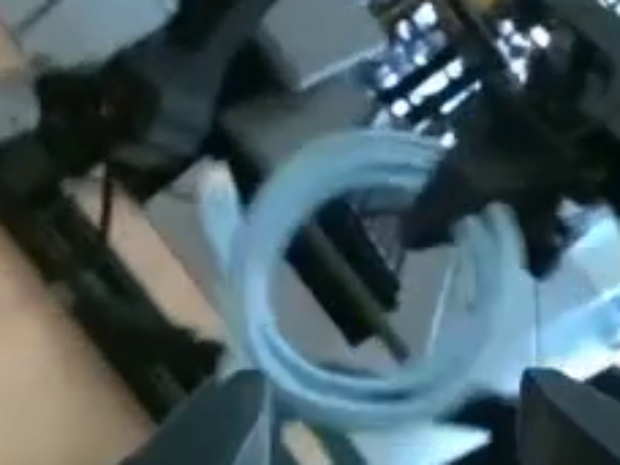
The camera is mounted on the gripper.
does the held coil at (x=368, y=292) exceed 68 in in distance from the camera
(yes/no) no
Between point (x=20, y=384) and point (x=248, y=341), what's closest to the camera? point (x=248, y=341)
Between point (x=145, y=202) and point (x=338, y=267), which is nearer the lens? point (x=145, y=202)
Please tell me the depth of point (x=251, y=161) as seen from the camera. approximately 36.6 in
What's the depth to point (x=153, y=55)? approximately 23.8 in
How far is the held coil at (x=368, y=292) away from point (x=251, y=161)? approximately 7.4 in
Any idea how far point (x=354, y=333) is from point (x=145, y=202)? approximately 11.5 in
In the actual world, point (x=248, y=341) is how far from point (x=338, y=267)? approximately 22.1 in
